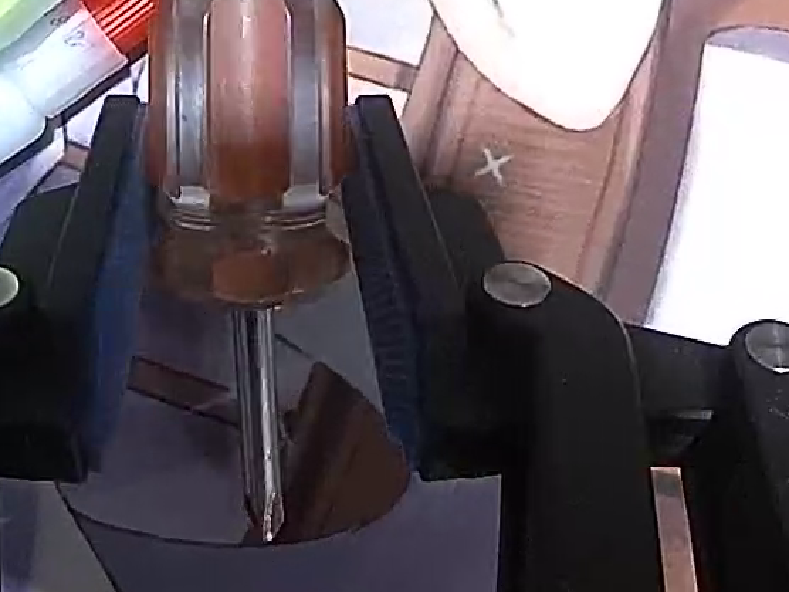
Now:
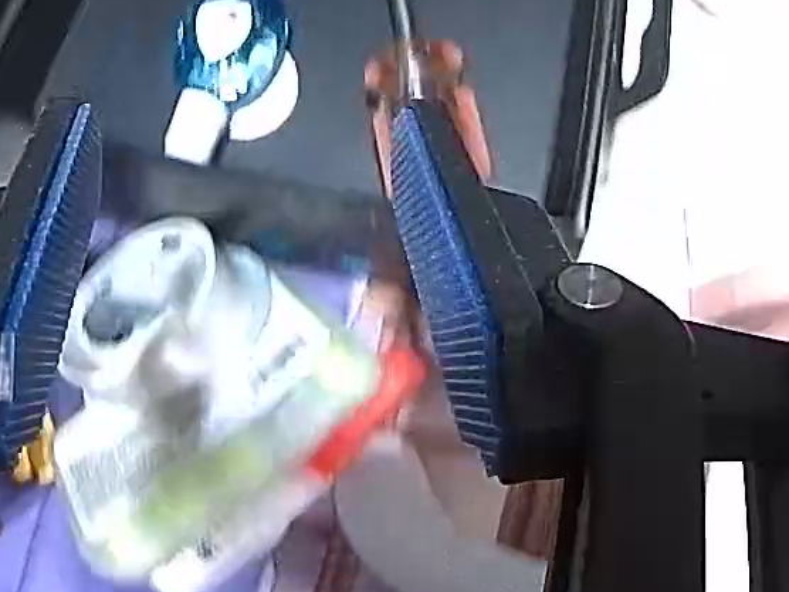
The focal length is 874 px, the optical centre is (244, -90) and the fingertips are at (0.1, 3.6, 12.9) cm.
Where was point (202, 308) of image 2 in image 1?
out of view
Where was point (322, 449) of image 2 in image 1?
out of view
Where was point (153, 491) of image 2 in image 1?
out of view
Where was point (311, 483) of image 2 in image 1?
[98, 48]
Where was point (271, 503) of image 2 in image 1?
[33, 70]
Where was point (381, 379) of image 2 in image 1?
out of view
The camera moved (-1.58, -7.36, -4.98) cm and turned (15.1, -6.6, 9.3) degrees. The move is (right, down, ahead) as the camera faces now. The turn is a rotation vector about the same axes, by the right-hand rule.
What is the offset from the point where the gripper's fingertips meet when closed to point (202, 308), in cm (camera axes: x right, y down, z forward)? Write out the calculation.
Match in image 1: out of view, so can't triangulate
Depth: about 18.3 cm
Right of the camera: about -1.0 cm
Down from the camera: about 9.0 cm
From the fingertips = (right, down, depth) - fingertips = (-1.0, 9.0, 18.3) - (0.1, 3.6, 12.9) = (-1.1, 5.4, 5.4) cm
Between the fingers? no
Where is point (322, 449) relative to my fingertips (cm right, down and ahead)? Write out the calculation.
Match in image 1: out of view, so can't triangulate
Depth: about 16.4 cm
Right of the camera: about 1.7 cm
Down from the camera: about 11.8 cm
From the fingertips = (right, down, depth) - fingertips = (1.7, 11.8, 16.4) - (0.1, 3.6, 12.9) = (1.6, 8.2, 3.5) cm
Between the fingers? no
